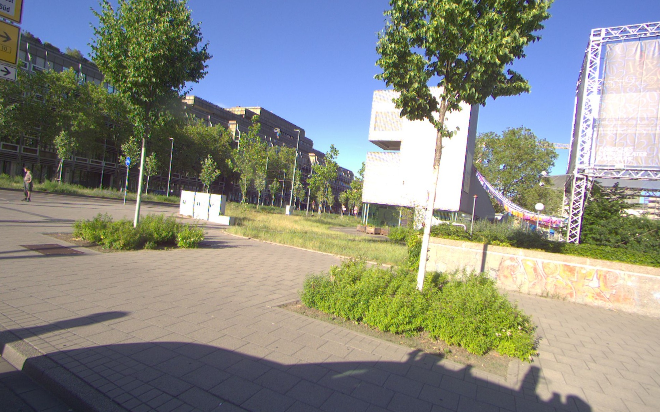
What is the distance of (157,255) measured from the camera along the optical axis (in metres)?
7.36

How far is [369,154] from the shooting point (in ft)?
118

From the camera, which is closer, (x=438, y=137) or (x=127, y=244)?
(x=438, y=137)

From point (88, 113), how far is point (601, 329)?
63.5 meters

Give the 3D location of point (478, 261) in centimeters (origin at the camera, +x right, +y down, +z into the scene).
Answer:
(348, 125, 833)

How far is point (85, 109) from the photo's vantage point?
174 ft

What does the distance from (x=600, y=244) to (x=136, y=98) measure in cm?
1631

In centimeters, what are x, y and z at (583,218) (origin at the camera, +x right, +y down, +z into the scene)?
(1035, 49, 1452)

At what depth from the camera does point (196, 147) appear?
6929cm

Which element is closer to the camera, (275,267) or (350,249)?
(275,267)

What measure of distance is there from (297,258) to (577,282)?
244 inches

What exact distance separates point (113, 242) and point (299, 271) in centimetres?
398

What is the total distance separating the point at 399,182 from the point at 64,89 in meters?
48.9

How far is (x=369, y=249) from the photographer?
13.0m

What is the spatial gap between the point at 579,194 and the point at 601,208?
3.14 feet

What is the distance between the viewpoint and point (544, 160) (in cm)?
6694

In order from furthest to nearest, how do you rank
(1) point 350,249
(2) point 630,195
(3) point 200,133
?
(3) point 200,133, (2) point 630,195, (1) point 350,249

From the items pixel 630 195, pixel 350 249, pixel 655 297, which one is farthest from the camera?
pixel 630 195

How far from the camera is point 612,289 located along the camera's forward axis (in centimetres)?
711

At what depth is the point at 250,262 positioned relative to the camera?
7684mm

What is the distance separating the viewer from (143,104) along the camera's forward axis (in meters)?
8.71

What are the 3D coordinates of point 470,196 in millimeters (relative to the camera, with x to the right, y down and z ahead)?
(14013, -885, 35685)

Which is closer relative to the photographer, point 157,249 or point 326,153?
point 157,249
